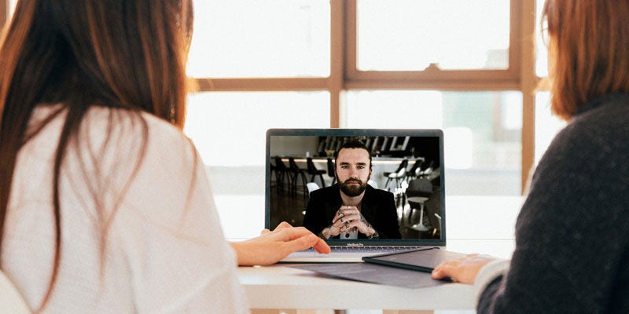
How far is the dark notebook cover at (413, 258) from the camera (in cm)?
126.4
